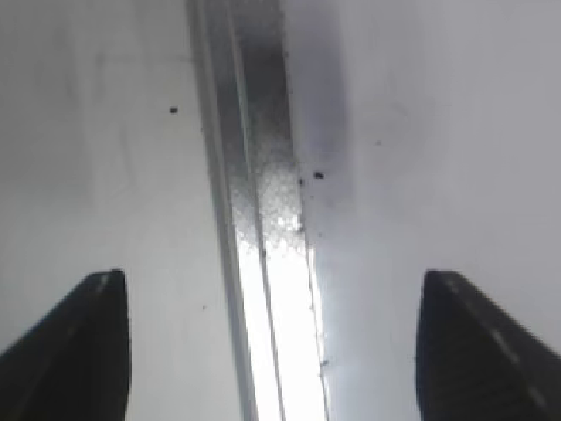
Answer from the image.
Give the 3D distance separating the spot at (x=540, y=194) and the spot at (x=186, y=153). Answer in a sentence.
They're about 8.7 cm apart.
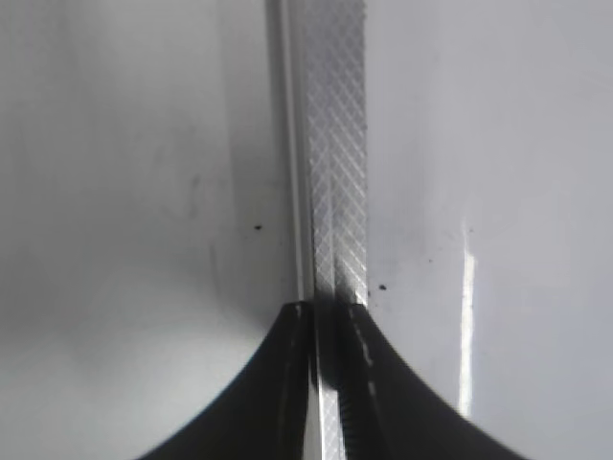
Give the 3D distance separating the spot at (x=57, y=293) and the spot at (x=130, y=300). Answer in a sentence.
They're about 1.6 cm apart.
